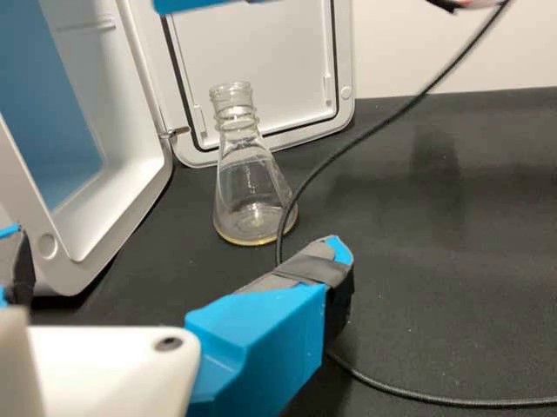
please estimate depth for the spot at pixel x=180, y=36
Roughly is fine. Approx. 44cm.
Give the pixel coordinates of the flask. x=248, y=187
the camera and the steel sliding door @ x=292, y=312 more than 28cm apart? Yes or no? I can't find the steel sliding door in this picture.
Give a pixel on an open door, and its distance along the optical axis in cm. x=261, y=69, 48cm
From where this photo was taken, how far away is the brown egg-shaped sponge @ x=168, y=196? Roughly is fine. This image doesn't seem to have a brown egg-shaped sponge in it.
